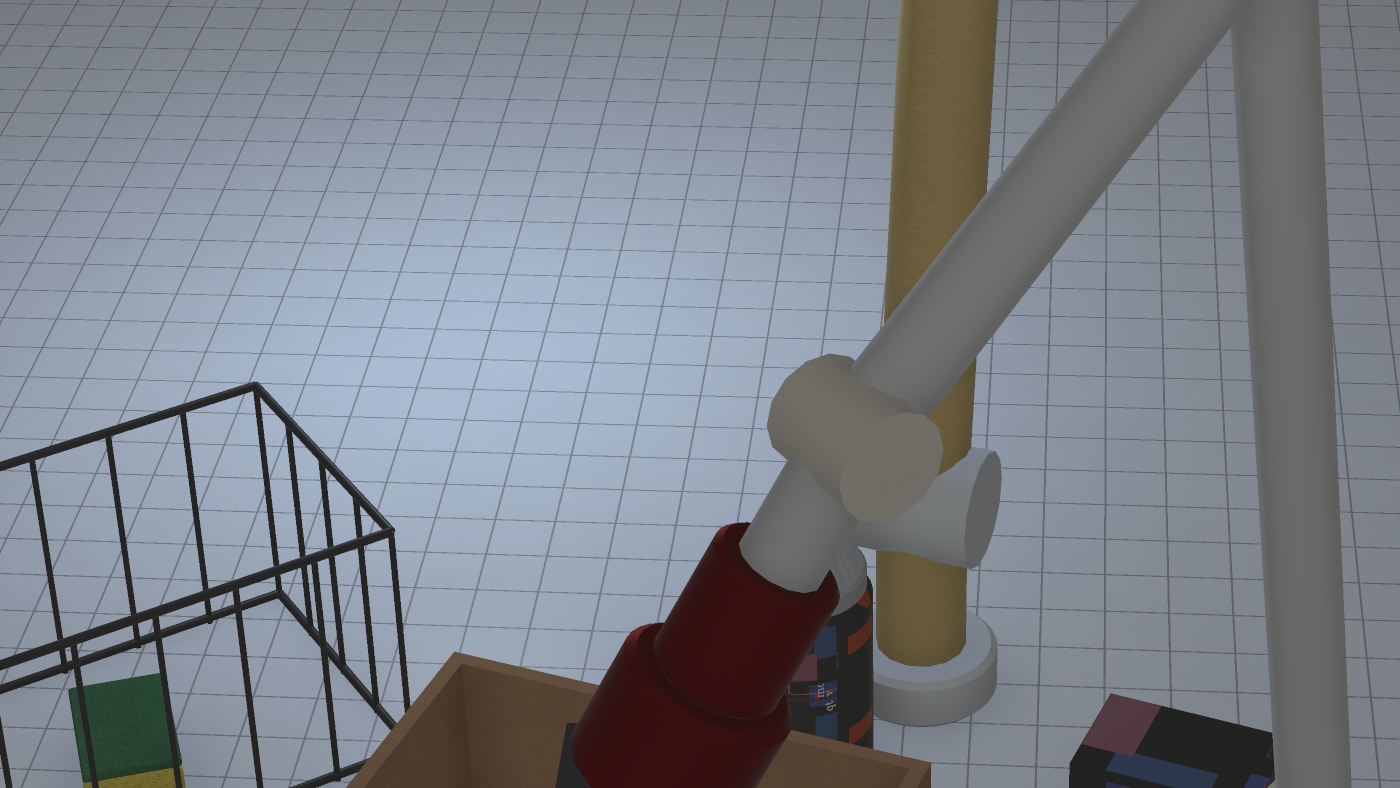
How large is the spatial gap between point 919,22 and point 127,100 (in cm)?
113.7

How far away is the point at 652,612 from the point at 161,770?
35.7cm

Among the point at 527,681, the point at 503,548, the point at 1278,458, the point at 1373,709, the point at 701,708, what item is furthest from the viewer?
the point at 503,548

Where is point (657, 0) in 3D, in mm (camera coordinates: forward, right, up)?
(3076, -38, 350)

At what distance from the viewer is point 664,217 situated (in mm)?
2741

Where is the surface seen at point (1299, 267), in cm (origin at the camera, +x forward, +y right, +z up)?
(163.8, 28.4, 6.0)

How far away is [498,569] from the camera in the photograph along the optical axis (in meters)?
2.335

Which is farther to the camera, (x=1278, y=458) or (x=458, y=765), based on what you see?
(x=458, y=765)

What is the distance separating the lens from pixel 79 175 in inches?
111.42

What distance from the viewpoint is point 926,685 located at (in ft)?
7.072

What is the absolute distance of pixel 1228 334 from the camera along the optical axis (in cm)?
256.4

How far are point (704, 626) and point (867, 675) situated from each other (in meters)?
0.597

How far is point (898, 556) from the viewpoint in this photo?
2131 mm

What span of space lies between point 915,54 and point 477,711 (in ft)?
1.531

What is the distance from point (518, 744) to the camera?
2.060 m

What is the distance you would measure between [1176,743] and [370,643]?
510 millimetres

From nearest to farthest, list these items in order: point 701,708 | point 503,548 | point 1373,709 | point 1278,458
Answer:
point 701,708
point 1278,458
point 1373,709
point 503,548

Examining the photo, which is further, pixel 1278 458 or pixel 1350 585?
pixel 1350 585

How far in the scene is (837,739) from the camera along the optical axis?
208.6 cm

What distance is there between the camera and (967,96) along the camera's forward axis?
78.74 inches

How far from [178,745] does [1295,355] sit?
0.792 m

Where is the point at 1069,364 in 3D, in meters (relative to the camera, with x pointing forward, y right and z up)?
(2.535, 0.271, 0.022)

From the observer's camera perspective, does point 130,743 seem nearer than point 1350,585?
Yes
